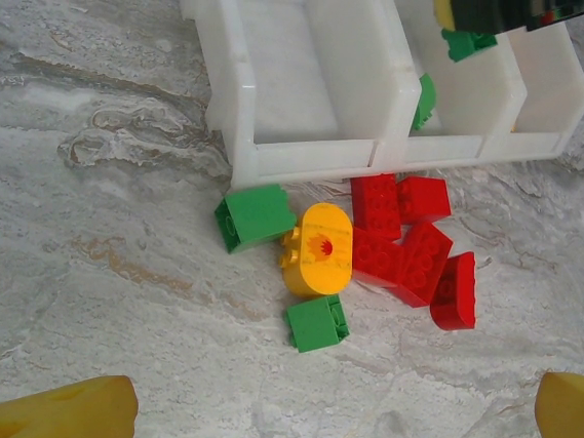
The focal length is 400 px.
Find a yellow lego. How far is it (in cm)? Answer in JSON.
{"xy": [317, 259], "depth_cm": 26.5}
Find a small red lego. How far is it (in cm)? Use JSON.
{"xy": [454, 302], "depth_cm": 31.5}
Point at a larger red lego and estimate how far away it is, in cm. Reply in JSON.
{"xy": [427, 245], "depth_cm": 32.4}
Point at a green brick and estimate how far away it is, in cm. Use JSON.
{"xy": [254, 217], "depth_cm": 25.1}
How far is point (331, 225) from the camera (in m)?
0.28
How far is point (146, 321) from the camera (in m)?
0.24
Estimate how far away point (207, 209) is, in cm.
27.1
